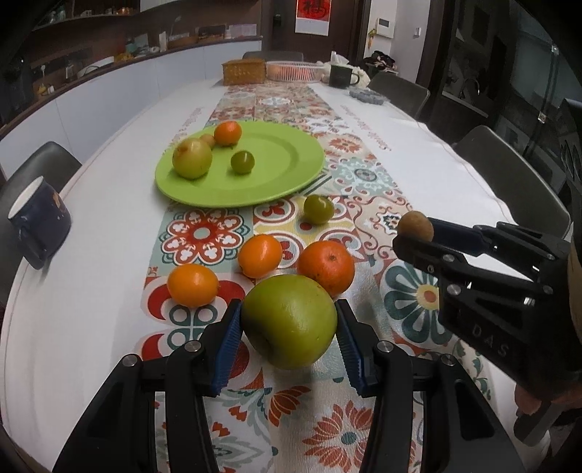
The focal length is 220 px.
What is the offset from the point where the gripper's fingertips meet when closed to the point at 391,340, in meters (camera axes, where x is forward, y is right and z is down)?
(0.017, 0.078, 0.036)

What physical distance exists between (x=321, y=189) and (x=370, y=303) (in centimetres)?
14.5

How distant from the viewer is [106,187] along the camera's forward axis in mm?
254

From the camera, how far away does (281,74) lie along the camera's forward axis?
2.293 feet

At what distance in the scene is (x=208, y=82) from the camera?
0.77m

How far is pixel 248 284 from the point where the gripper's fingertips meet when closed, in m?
0.05

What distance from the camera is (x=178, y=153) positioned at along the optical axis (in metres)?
0.21

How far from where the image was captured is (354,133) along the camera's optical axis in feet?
1.24

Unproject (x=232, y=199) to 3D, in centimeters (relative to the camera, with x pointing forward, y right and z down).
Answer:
(20.5, -5.3, -4.5)

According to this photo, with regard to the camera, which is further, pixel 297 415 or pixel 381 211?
pixel 381 211

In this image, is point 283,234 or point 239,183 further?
point 239,183

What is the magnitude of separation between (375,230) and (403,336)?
4.39 inches

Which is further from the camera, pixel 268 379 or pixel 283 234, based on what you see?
pixel 283 234

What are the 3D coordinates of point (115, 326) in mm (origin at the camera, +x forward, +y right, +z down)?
(136, -144, 66)

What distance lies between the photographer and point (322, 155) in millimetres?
264

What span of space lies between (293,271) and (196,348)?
11.8 centimetres

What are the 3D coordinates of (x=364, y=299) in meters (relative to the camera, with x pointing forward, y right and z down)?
(0.168, 0.061, 0.042)

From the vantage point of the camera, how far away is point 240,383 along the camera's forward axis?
0.12 m

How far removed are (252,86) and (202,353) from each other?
848 mm

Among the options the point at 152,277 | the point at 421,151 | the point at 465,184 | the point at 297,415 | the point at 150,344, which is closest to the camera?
the point at 297,415

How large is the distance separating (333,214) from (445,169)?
316mm

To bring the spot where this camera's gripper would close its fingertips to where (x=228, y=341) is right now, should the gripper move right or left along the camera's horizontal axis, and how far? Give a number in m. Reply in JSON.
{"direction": "left", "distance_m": 0.024}

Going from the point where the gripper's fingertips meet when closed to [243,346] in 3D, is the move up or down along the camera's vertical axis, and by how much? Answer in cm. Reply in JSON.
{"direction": "down", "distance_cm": 3.4}

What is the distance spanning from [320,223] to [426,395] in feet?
0.56

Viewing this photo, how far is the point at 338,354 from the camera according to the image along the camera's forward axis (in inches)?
5.54

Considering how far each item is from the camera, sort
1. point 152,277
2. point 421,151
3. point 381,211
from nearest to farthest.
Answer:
point 152,277
point 381,211
point 421,151

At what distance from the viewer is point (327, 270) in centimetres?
14.6
